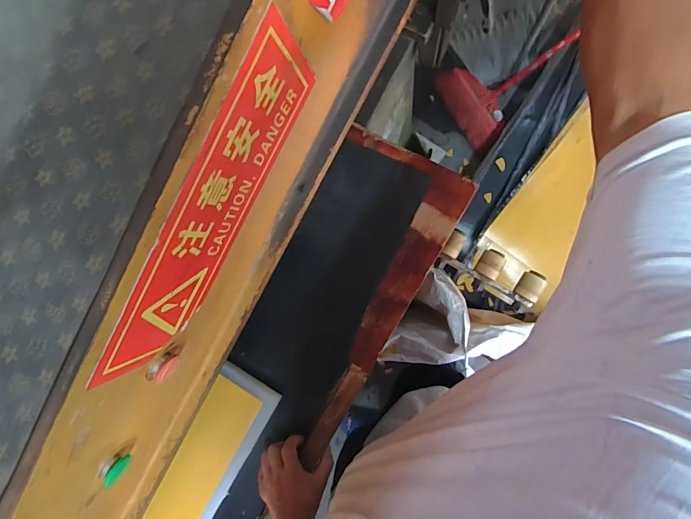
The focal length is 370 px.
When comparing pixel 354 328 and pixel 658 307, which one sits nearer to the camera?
pixel 658 307

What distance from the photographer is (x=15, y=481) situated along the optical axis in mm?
322

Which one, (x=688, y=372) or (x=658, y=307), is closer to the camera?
(x=688, y=372)

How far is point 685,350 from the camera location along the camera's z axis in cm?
17.1

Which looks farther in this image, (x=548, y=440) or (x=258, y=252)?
(x=258, y=252)

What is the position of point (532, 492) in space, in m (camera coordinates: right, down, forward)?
(0.098, 0.122, 0.193)

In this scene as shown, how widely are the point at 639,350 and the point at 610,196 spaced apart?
0.110 metres

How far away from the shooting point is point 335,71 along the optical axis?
0.455 m

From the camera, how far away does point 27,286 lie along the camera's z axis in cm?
32.9

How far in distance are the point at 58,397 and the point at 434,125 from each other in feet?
4.643

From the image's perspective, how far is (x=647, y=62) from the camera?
0.260 meters

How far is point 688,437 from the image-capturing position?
15.2 cm

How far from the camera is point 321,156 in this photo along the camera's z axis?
520mm

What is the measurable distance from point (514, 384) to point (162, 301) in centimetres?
32.3

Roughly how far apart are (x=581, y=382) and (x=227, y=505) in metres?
0.682

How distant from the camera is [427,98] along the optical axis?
140.6cm

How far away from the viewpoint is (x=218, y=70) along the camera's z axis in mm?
268

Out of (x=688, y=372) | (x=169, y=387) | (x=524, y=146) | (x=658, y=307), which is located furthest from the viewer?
(x=524, y=146)

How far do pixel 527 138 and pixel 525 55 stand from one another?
0.917 feet

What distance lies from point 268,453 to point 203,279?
36.6 centimetres

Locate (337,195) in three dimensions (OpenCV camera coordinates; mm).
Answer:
(-13, -108, 619)

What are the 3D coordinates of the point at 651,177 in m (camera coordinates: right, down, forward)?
(0.188, -0.050, 0.226)

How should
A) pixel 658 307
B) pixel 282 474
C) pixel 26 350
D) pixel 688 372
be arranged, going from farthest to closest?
pixel 282 474, pixel 26 350, pixel 658 307, pixel 688 372
